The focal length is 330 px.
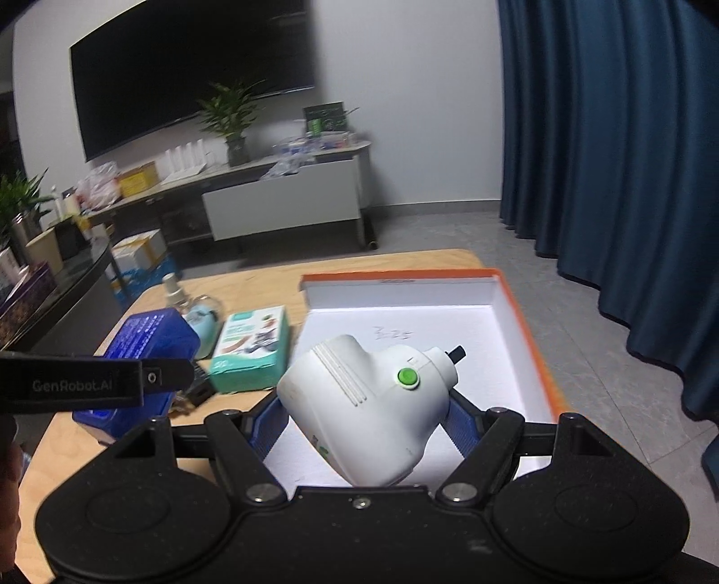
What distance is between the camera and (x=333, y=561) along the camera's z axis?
4.0 cm

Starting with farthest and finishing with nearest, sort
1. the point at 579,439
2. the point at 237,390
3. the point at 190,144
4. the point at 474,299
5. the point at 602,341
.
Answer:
the point at 190,144 > the point at 602,341 > the point at 474,299 > the point at 237,390 > the point at 579,439

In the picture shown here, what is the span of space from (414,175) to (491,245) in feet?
1.760

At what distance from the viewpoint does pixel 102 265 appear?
1.919 ft

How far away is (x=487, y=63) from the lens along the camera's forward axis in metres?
1.177

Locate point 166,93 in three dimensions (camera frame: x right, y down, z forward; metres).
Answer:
(-0.951, -1.083, 1.153)

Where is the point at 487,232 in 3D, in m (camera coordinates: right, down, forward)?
(0.596, -0.398, 1.491)

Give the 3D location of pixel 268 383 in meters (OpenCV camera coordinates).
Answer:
(-0.088, 0.063, 0.305)

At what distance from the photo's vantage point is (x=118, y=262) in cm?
110.4

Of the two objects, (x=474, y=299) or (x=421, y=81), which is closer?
(x=474, y=299)

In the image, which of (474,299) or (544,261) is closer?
(474,299)

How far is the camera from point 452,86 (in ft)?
4.191

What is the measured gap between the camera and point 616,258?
32.37 inches

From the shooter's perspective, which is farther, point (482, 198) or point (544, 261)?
point (482, 198)

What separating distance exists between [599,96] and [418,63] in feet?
2.865

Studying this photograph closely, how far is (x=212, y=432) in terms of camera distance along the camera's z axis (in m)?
0.079

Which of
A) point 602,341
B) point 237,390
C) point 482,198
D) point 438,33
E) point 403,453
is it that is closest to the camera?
point 403,453

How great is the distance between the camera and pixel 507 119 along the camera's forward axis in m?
1.241

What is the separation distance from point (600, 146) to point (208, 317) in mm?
1168

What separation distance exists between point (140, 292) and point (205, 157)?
29.63 inches

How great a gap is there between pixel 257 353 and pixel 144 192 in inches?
60.57

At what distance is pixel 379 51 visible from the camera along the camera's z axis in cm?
119.2

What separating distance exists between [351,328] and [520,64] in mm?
1443
